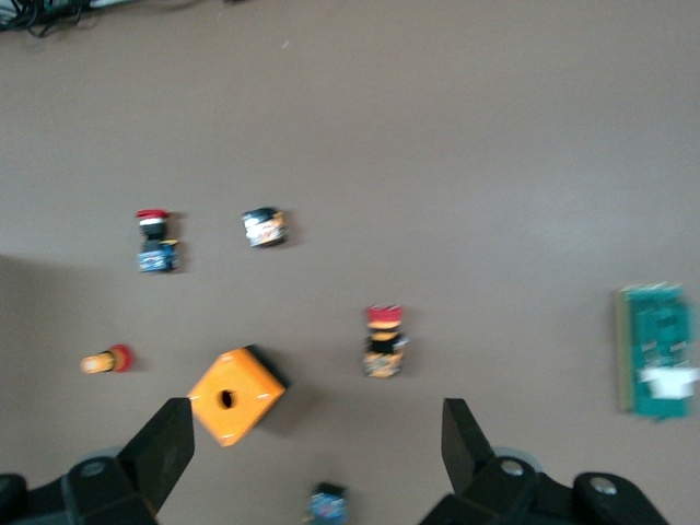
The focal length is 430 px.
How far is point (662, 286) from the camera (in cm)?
40.9
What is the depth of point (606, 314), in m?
0.422
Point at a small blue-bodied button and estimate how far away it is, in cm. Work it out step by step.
Position in the image: (329, 506)
Edges: (308, 503), (347, 503)
Size in the image = 347 − 308 = 39 px
Real size ≈ 4.3 cm
Depth = focal length × real size / size in the image = 430 × 4.3 / 39 = 47.4 cm
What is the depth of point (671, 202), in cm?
40.9
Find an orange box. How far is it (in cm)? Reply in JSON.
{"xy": [232, 395], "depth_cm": 47.0}
